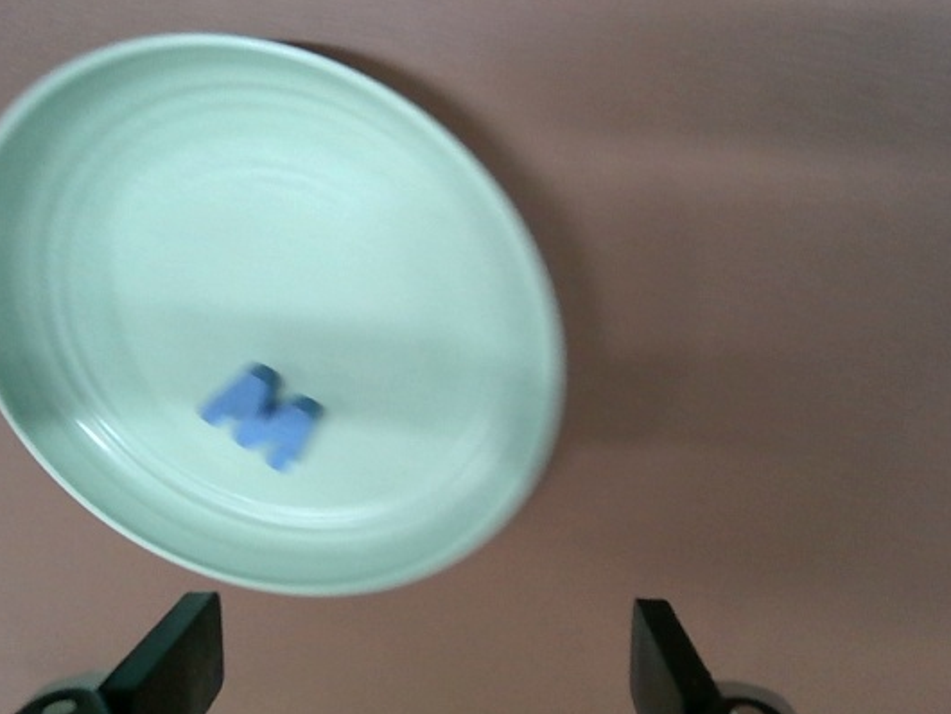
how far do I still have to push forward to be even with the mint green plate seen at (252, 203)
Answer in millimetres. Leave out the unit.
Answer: 72
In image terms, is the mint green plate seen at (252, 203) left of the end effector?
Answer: yep
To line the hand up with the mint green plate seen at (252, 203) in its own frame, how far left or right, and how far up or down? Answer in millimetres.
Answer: left 62 and up 111
